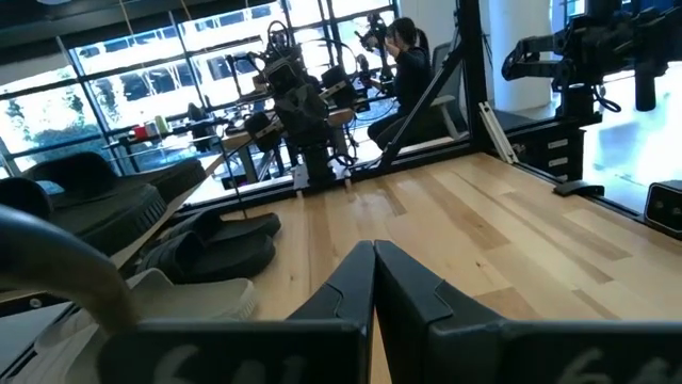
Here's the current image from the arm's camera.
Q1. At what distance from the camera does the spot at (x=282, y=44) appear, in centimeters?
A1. Looks like 63.7 cm.

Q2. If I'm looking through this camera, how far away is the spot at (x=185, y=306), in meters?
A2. Roughly 0.406 m from the viewpoint.

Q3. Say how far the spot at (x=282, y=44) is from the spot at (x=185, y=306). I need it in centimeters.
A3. ~47.8 cm

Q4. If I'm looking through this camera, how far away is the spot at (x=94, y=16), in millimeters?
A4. It's 3942 mm away.

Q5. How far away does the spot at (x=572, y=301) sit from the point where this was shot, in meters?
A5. I'd say 0.320 m.

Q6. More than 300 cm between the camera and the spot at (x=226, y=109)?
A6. yes

